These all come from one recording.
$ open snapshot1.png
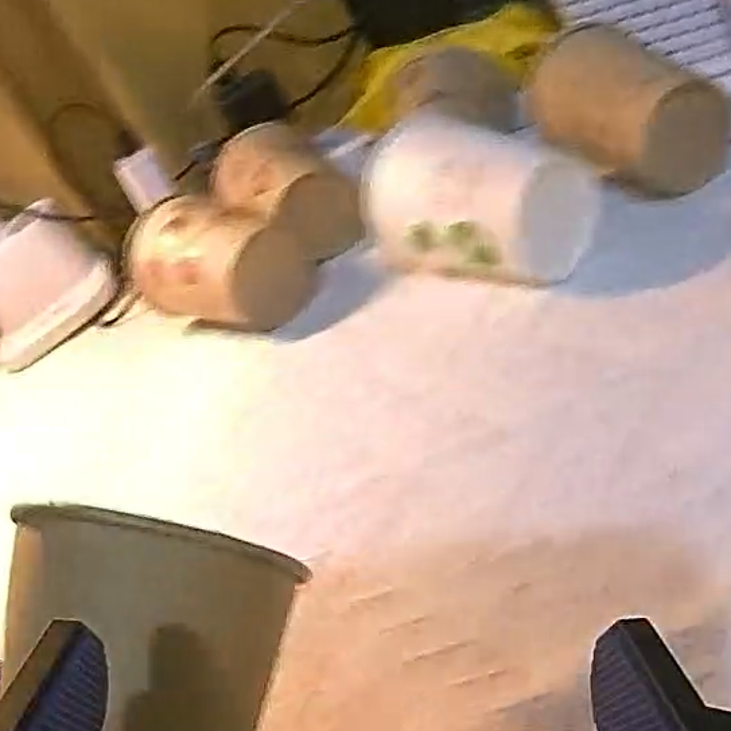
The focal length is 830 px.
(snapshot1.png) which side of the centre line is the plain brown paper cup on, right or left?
left
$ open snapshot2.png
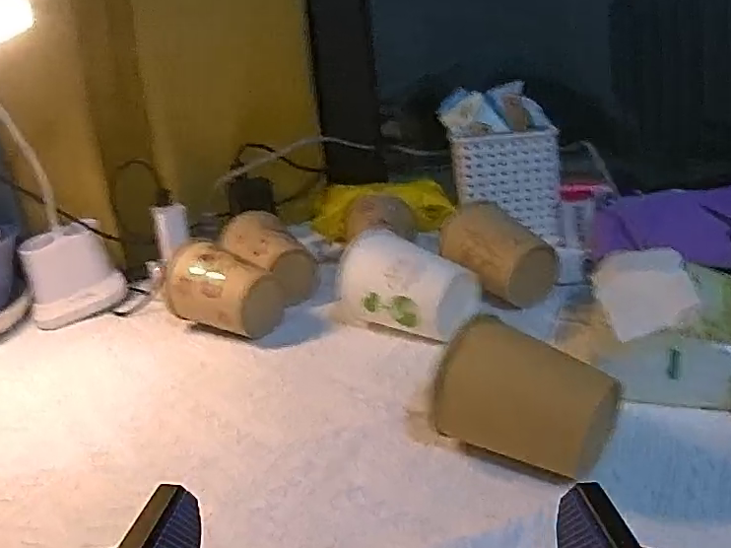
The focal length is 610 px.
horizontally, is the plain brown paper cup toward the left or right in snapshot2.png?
right
